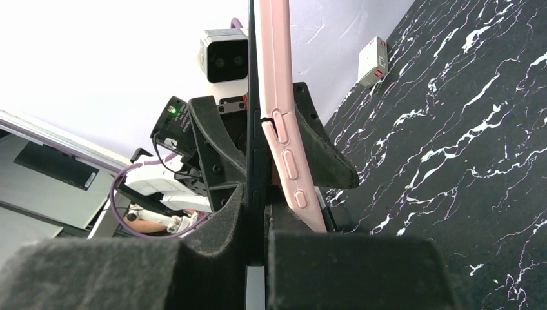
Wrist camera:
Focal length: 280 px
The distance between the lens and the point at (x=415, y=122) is 43.7 cm.
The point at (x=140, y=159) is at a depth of 52.4 cm.
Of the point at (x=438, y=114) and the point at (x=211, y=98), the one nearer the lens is the point at (x=211, y=98).
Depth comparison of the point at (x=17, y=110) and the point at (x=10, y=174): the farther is the point at (x=10, y=174).
